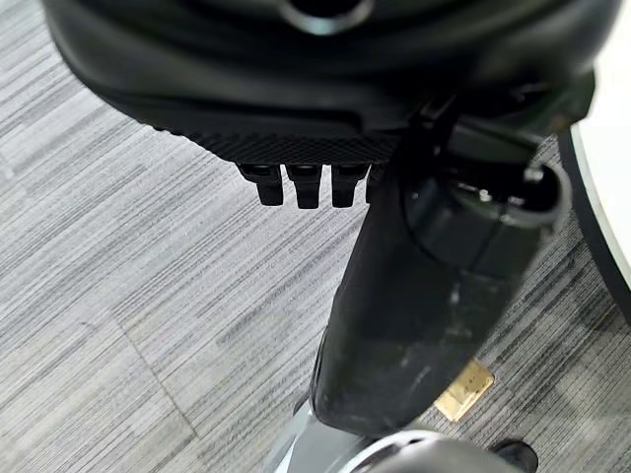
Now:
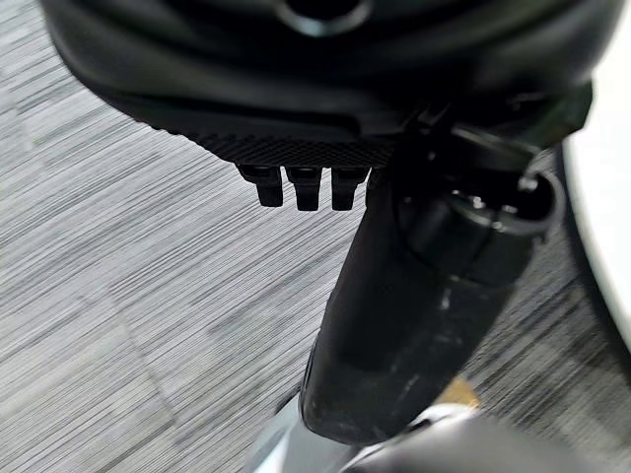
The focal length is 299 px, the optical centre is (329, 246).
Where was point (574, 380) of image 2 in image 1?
[585, 346]
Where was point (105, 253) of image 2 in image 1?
[102, 275]
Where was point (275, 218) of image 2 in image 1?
[272, 218]
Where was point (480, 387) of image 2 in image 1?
[494, 364]
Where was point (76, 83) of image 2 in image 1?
[50, 100]
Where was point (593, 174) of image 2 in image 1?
[594, 146]
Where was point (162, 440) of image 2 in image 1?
[186, 455]
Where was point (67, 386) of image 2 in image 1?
[84, 413]
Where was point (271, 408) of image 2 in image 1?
[289, 410]
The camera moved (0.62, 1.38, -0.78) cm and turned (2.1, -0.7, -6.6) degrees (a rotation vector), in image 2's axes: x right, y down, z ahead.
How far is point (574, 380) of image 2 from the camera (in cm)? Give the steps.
In image 1: (585, 346)
Lens distortion: small
With the camera's turn undone = (585, 346) rotated by (-2.1, 0.7, 6.6) degrees = (581, 389)
Parallax in y = 389 − 380 = 9 px, too small to triangulate
Estimated depth ≈ 53.9 cm
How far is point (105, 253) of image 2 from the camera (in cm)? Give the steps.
In image 1: (102, 275)
Lens distortion: small
With the camera's turn undone = (102, 275) rotated by (-2.1, 0.7, 6.6) degrees = (105, 260)
Parallax in y = 260 − 253 = 7 px, too small to triangulate
Estimated depth ≈ 62.6 cm
